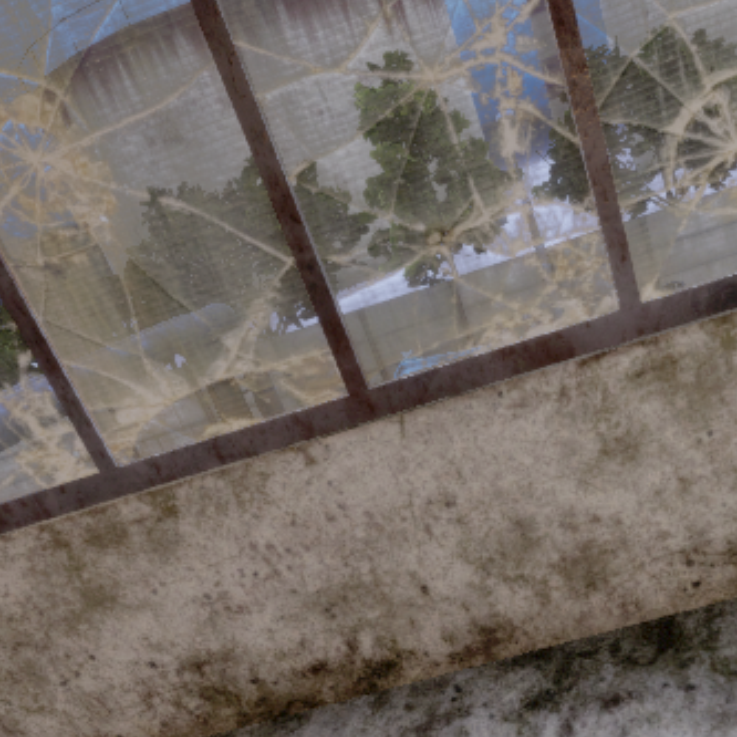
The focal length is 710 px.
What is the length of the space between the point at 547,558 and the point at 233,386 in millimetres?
16879

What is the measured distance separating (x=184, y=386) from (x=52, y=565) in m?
22.2

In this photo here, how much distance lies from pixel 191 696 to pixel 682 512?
5.08 ft

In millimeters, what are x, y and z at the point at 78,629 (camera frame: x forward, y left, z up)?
(2129, 823, -769)

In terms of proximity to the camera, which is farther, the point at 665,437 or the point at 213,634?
the point at 213,634

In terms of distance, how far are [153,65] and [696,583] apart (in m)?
90.3

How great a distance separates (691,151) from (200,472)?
25531 millimetres

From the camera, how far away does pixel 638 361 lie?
5.55 ft

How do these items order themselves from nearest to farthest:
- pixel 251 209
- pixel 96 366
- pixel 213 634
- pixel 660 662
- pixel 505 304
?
pixel 660 662 → pixel 213 634 → pixel 96 366 → pixel 505 304 → pixel 251 209

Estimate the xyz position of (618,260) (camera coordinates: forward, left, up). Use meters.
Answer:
(1.67, -0.60, 0.25)

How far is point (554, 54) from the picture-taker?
242 ft

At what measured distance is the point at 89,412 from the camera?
1994 millimetres

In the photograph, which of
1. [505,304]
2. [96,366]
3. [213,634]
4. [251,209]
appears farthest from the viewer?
[251,209]

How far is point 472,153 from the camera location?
27.5 meters

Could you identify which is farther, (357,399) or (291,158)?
(291,158)

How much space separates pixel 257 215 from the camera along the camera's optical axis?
24.3 m

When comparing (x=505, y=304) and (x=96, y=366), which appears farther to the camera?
(x=505, y=304)

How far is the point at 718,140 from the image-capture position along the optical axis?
2299 cm

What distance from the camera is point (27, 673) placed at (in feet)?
7.20

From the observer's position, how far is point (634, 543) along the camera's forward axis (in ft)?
5.91

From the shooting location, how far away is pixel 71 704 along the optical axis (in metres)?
2.20

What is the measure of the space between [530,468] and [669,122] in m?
24.1

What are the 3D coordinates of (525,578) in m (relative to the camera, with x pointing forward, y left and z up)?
(1.88, -0.44, -0.59)
